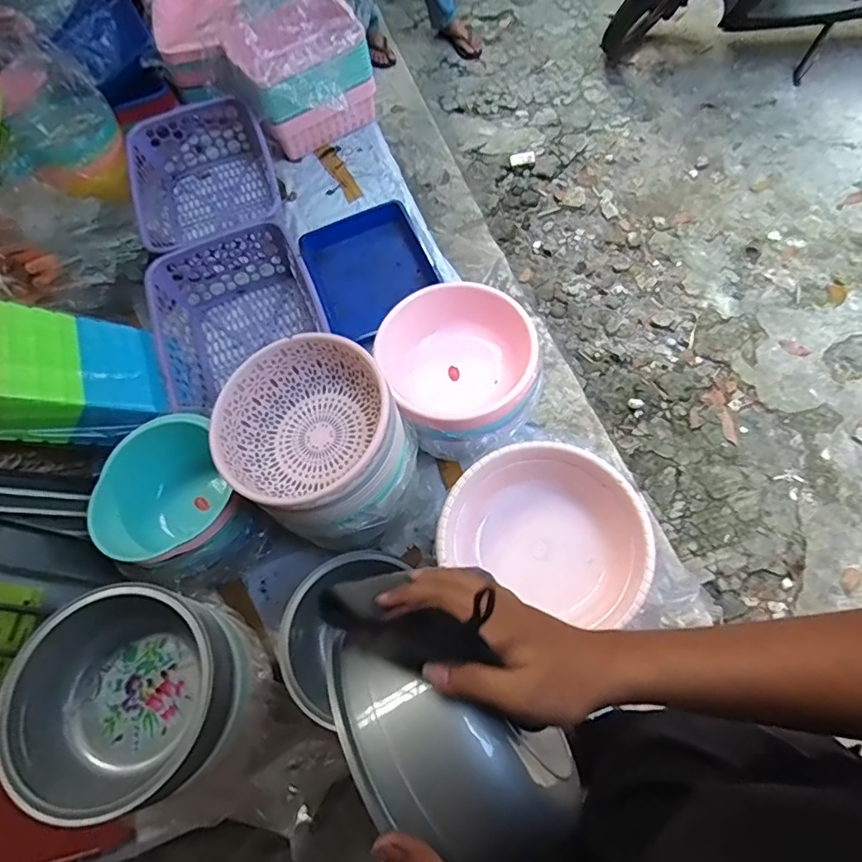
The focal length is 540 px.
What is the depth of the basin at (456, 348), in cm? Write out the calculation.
Edge pixels: (373, 354), (539, 354)
Physical size ≈ 27.7 cm
Size in the image = 539 - 373 = 166 px
Distance from the camera = focal length * physical size / size in the image = 540 * 27.7 / 166 = 90.1 cm
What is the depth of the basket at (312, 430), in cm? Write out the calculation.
Edge pixels: (209, 421), (389, 421)
Physical size ≈ 25.3 cm
Size in the image = 389 - 209 = 180 px
Distance from the camera = focal length * physical size / size in the image = 540 * 25.3 / 180 = 75.9 cm
